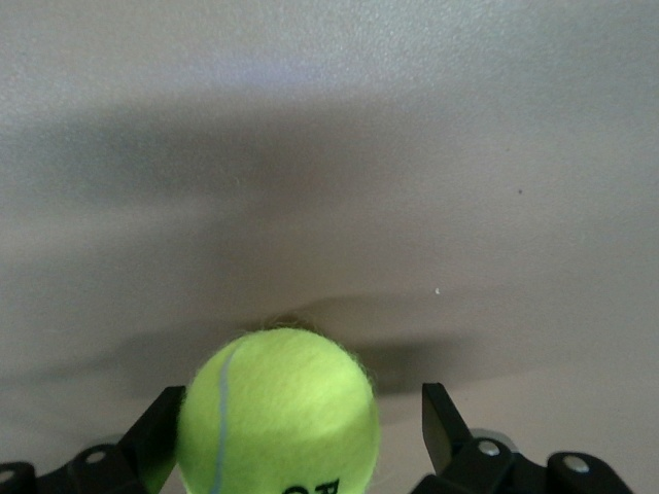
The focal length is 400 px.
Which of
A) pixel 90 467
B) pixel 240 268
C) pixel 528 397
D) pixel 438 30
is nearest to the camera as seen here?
pixel 90 467

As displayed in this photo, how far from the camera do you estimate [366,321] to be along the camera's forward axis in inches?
6.20

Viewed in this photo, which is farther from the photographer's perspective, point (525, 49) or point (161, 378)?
point (161, 378)

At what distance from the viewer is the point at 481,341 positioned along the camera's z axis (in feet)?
0.533

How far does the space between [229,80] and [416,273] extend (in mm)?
93

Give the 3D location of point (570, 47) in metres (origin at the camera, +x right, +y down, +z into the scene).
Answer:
(0.074, -0.063, 0.123)

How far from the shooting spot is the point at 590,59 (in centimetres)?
12.4

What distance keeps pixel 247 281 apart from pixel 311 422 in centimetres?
5.9

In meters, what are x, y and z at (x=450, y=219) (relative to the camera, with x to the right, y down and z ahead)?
(0.043, -0.010, 0.143)

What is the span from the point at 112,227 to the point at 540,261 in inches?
6.19

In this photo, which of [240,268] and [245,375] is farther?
[240,268]

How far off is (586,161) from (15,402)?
24.4 centimetres

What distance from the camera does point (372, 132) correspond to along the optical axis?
0.429ft

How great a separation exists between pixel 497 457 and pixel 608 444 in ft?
0.428

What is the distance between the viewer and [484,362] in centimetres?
16.7

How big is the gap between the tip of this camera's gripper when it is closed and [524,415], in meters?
0.100

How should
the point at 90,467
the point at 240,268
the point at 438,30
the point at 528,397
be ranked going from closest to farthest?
the point at 90,467 → the point at 438,30 → the point at 240,268 → the point at 528,397

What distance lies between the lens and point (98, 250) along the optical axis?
0.471 ft

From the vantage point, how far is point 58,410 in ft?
0.558

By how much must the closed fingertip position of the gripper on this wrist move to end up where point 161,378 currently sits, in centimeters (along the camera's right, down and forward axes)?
(-6.0, -0.6, 0.2)

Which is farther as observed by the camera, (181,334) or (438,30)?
(181,334)

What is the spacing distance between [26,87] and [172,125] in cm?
4.5

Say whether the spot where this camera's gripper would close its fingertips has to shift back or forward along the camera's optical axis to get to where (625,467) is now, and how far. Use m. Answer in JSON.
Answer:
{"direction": "forward", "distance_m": 0.029}

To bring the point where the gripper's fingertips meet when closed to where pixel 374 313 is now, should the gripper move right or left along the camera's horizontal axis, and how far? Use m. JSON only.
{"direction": "right", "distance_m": 0.027}

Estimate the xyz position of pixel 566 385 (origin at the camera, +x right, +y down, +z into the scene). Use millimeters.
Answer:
(103, 60, 173)

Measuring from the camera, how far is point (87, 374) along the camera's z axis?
16.4cm

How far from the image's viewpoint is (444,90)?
0.126 metres
